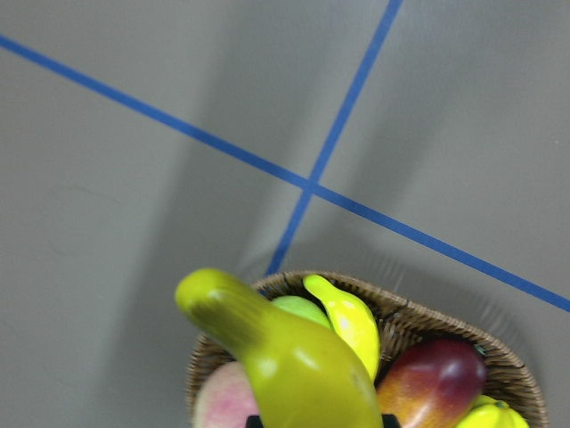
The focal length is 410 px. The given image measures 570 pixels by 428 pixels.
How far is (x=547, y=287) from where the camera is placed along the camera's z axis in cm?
36.5

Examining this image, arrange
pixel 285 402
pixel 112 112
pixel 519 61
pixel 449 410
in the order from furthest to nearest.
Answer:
pixel 112 112 > pixel 519 61 > pixel 449 410 > pixel 285 402

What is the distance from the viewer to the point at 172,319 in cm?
40.4

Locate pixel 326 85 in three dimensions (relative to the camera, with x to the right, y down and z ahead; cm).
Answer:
(3.6, -11.3, 36.4)

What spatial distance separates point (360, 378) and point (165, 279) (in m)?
0.31

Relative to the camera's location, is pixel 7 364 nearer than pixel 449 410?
No

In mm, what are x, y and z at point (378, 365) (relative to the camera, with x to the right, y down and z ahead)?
(77, 127, 341)

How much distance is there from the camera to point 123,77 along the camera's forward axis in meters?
0.38

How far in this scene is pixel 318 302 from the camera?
35.5 centimetres

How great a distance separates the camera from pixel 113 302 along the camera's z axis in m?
0.41

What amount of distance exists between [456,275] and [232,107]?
0.25 meters

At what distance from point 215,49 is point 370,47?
0.14 metres

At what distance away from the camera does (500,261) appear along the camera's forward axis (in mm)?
367

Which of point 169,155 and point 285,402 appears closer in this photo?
point 285,402

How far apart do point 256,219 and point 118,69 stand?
0.19m

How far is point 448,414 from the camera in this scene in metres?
0.32

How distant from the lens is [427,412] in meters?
0.32

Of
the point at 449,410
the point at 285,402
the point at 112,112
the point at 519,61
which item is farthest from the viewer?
the point at 112,112

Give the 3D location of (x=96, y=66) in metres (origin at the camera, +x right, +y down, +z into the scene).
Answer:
(-0.176, -0.136, 0.382)

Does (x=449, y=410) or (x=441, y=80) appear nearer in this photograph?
(x=449, y=410)

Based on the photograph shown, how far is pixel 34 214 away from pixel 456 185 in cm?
40.2

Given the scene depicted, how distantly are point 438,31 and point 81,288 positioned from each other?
40.9 centimetres

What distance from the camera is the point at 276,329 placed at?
0.402 ft
